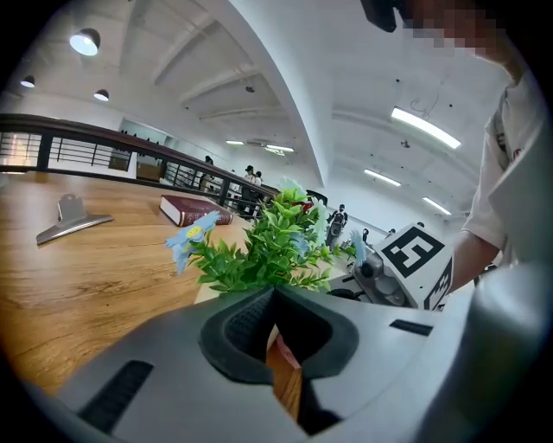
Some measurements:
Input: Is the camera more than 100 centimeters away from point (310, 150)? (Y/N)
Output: Y.
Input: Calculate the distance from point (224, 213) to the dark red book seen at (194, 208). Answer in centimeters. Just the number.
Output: 11.6
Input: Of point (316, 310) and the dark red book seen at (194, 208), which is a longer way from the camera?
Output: dark red book seen at (194, 208)
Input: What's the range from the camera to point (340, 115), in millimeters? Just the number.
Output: 2414
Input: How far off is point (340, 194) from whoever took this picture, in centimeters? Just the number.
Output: 455.1
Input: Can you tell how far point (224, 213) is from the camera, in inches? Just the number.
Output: 18.5
